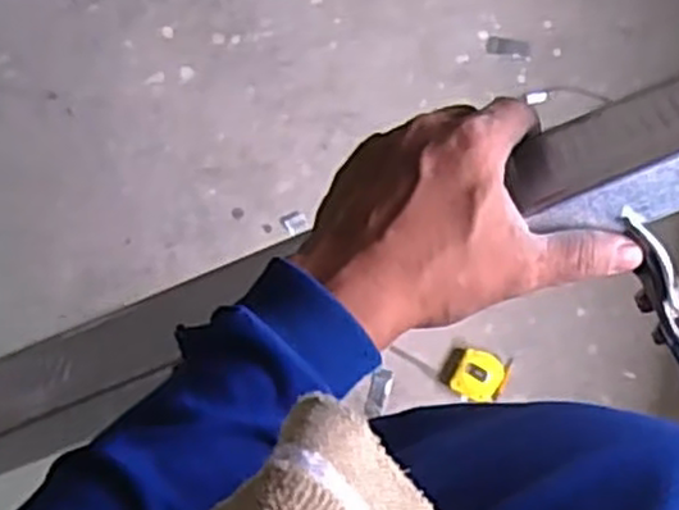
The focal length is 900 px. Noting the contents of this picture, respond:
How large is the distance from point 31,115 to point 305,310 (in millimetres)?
1153

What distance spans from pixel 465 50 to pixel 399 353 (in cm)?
45.4

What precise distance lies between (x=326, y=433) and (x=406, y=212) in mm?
219

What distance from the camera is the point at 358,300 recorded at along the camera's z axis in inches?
14.42

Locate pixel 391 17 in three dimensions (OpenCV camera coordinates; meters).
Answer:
(0.079, -0.359, 1.373)

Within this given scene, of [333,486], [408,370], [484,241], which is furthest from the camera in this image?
[408,370]

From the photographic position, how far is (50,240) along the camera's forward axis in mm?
1380

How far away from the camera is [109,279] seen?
4.506ft

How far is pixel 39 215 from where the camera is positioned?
1384 millimetres

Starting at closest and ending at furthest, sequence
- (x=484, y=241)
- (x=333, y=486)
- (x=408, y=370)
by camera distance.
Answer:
(x=333, y=486)
(x=484, y=241)
(x=408, y=370)

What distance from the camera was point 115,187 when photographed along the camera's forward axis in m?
1.378

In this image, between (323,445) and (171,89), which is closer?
(323,445)

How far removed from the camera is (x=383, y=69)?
53.83 inches

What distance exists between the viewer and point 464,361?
49.73 inches

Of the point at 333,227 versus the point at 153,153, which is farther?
the point at 153,153

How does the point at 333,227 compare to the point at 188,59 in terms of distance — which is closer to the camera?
the point at 333,227

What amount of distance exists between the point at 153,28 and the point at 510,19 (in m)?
0.538

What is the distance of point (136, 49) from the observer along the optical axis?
4.581 feet

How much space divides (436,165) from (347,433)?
23.1cm

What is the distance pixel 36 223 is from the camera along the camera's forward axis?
138.3 centimetres

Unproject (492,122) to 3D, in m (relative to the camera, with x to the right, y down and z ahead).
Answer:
(0.068, -0.059, 0.397)

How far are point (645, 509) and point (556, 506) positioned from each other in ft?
0.092

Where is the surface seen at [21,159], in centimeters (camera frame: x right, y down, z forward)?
(-47.3, -14.2, 138.8)
